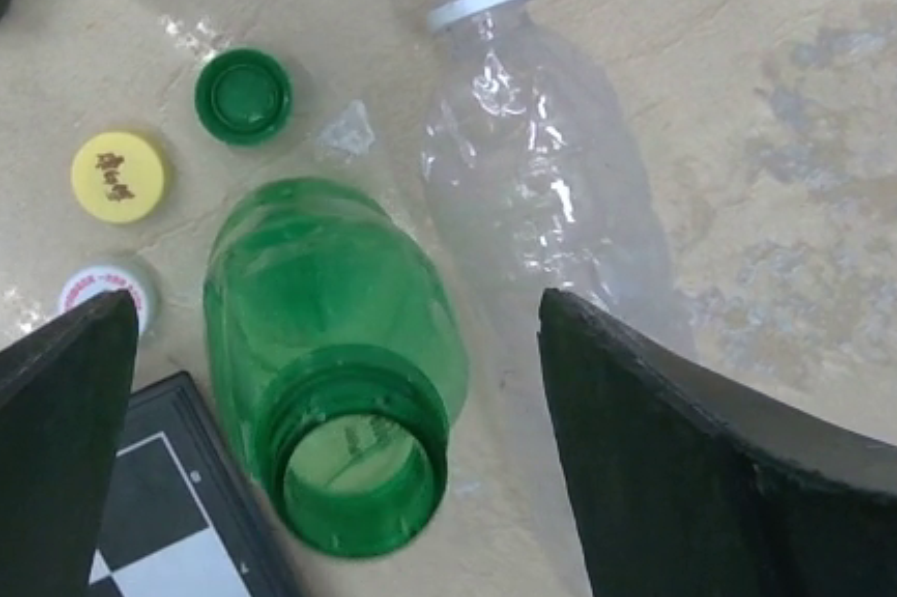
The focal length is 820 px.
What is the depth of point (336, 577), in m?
0.292
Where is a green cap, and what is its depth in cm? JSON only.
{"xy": [241, 96], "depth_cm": 26.0}
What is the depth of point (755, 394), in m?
0.096
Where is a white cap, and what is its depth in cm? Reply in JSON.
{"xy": [112, 272], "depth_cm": 25.9}
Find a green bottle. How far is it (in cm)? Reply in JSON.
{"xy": [334, 334], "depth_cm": 14.8}
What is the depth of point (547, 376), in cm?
14.5
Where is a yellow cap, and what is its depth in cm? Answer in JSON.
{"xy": [117, 173], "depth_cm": 25.3}
